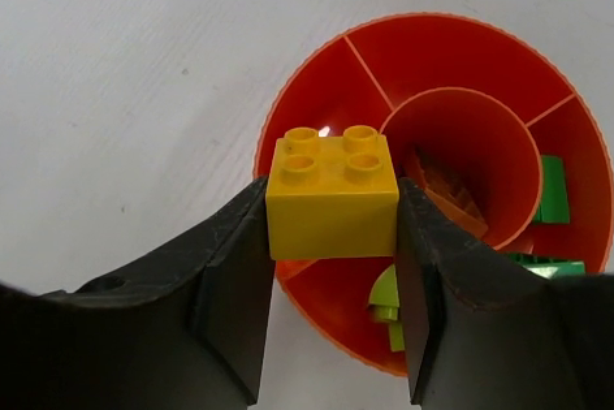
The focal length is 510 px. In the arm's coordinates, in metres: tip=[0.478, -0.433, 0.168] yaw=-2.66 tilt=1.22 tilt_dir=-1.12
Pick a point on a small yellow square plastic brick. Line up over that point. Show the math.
Small yellow square plastic brick: pixel (331, 191)
Spot straight below the gripper: (333, 188)
Error right in the image: about -0.002 m
Error up in the image: about -0.006 m
Image right, in the arm's axes = (cos(yaw), sin(yaw)) = (cos(-2.66), sin(-2.66)) = (-0.886, -0.463)
Image up, in the arm's axes = (-sin(yaw), cos(yaw)) = (0.463, -0.886)
Move = error right * image right + error up * image up = -0.002 * (-0.886, -0.463) + (-0.006) * (0.463, -0.886) = (-0.001, 0.006) m
Goal = tip + move = (0.478, -0.433) + (-0.001, 0.006) = (0.477, -0.427) m
Length of the move = sqrt((-0.001)^2 + 0.006^2) = 0.006 m
Already lined up (within 0.02 m)? 0.006 < 0.02, so yes
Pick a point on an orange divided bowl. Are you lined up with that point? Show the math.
Orange divided bowl: pixel (455, 90)
Spot straight below the gripper: (333, 188)
Error right in the image: about 0.045 m
Error up in the image: about 0.043 m
Image right, in the arm's axes = (cos(yaw), sin(yaw)) = (cos(-2.66), sin(-2.66)) = (-0.886, -0.463)
Image up, in the arm's axes = (-sin(yaw), cos(yaw)) = (0.463, -0.886)
Move = error right * image right + error up * image up = 0.045 * (-0.886, -0.463) + 0.043 * (0.463, -0.886) = (-0.020, -0.059) m
Goal = tip + move = (0.478, -0.433) + (-0.020, -0.059) = (0.458, -0.492) m
Length of the move = sqrt((-0.020)^2 + (-0.059)^2) = 0.062 m
Lined up (within 0.02 m)? 0.062 >= 0.02, so no
